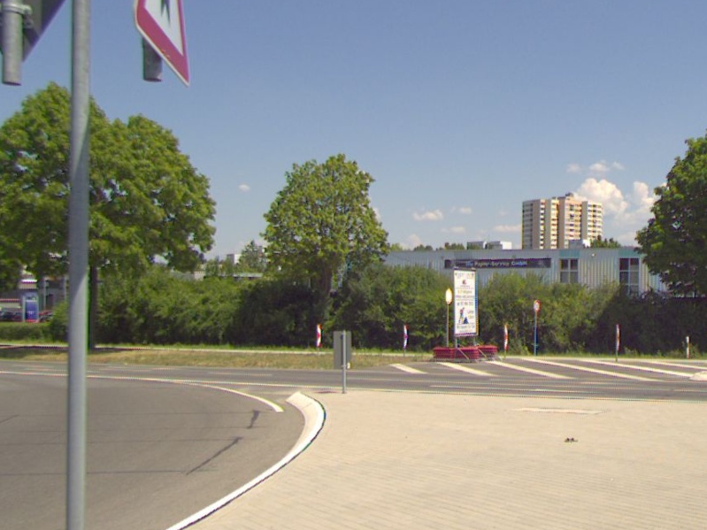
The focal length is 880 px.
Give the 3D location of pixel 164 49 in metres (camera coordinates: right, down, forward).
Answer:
(-0.63, -0.71, 3.17)

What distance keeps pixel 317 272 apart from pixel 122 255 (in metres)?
14.1

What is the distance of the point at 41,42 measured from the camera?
3250 mm

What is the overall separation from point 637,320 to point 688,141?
9.63m

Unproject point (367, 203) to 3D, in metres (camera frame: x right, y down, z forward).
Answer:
(1.11, -3.87, 58.74)

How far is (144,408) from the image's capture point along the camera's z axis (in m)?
16.4

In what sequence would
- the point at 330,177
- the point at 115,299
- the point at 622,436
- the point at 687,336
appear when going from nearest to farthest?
the point at 622,436 → the point at 687,336 → the point at 330,177 → the point at 115,299

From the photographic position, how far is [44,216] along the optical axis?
157ft

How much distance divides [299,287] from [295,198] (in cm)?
681

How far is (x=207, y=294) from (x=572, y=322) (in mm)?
28701

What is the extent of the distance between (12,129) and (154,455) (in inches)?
1602

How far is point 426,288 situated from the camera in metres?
54.2

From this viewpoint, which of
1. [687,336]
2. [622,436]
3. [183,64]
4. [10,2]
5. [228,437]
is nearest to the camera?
[10,2]

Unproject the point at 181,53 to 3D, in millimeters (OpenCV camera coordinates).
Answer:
(-636, -769, 3496)

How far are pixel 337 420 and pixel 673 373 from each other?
17.7 m

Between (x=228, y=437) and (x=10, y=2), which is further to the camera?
(x=228, y=437)

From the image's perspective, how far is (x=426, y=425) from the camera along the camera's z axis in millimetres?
11070

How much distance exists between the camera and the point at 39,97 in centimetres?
4874

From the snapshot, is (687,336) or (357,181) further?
(357,181)

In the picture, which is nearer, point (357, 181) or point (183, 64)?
point (183, 64)

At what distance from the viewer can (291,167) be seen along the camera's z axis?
58.8 meters

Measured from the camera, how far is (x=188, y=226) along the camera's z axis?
52.1 meters

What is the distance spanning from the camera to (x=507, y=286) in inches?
2019
